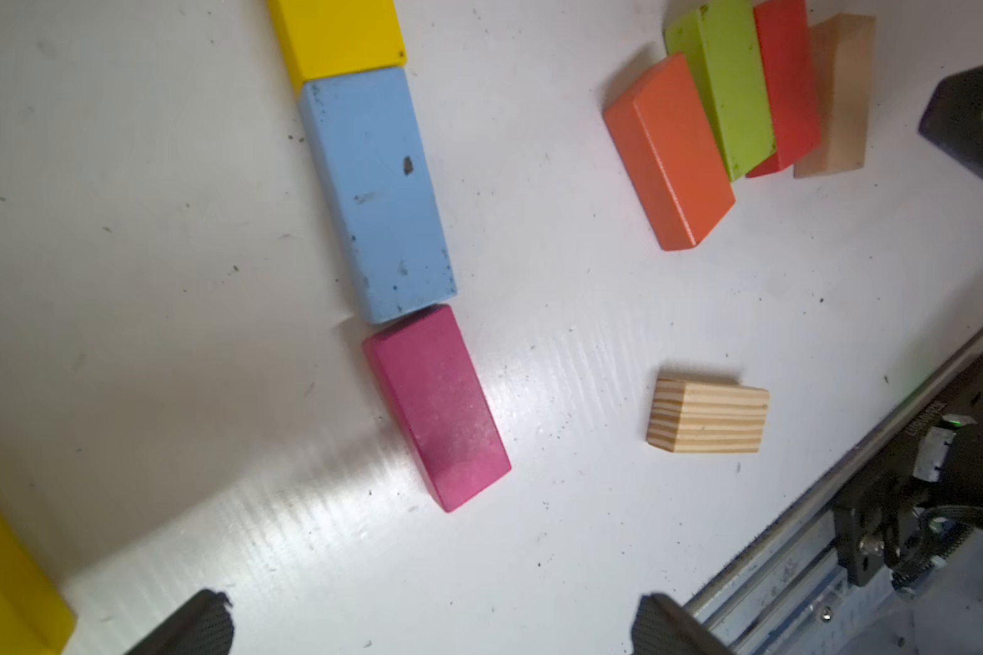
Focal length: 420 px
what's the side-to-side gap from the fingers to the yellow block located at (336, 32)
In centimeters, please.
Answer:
2.5 centimeters left
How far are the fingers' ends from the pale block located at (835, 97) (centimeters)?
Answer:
25.7 centimeters
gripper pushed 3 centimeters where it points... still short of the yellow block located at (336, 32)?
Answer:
yes
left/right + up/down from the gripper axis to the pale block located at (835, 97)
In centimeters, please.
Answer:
17.6 centimeters right, then 10.7 centimeters up
